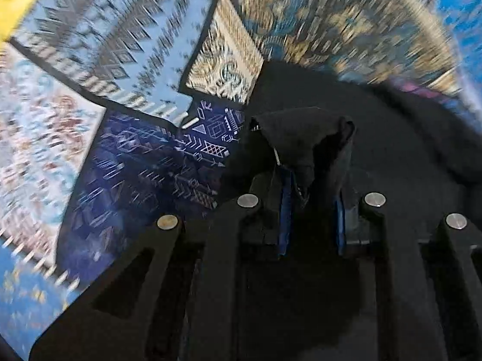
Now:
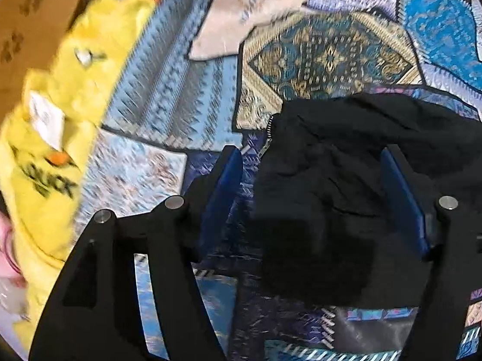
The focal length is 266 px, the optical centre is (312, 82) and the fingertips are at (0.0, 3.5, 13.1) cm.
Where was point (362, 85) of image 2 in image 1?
[387, 74]
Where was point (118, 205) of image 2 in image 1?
[7, 163]
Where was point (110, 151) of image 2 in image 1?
[8, 78]
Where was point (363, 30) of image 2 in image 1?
[399, 1]
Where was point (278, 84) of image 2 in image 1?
[265, 37]
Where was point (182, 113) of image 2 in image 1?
[117, 44]
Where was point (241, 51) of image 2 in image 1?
out of view
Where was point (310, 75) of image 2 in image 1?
[317, 37]
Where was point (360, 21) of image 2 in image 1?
out of view
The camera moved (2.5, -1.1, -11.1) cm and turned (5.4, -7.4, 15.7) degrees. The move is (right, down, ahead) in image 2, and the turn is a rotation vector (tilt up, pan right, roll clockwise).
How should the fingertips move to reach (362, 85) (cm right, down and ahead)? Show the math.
In image 1: (387, 74)
Lens distortion: small
Without the rotation = (387, 74) rotated by (-5.4, 7.4, -15.7) degrees = (423, 73)
Shift in x = 423 - 362 = 61 px
Pixels from centre = 423 - 312 = 111 px
Depth = (focal length * move right - pixels from centre * move ahead) / shift = (266 * 2.5 - 111 * (-11.1)) / 61 = (665 - (-1232.1)) / 61 = 1897.1 / 61 = 31.1 cm
Right of the camera = (x - centre x) * depth / focal length = (362 - 312) * 31.1 / 266 = 5.8 cm
Down from the camera = (y - centre y) * depth / focal length = (85 - 82) * 31.1 / 266 = 0.4 cm
From the fingertips = (right, down, depth) - fingertips = (5.8, 0.4, 31.1) - (0.0, 3.5, 13.1) = (5.8, -3.1, 18.0) cm
Would closing now pinch that exact spot? no
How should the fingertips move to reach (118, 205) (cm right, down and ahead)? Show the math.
In image 1: (7, 163)
Lens distortion: too large to triangulate
Depth by eye ≈ 20.6 cm
Right of the camera ≈ -21.0 cm
Down from the camera ≈ 13.2 cm
From the fingertips = (right, down, depth) - fingertips = (-21.0, 13.2, 20.6) - (0.0, 3.5, 13.1) = (-21.0, 9.7, 7.5) cm
Would closing now pinch that exact spot? no
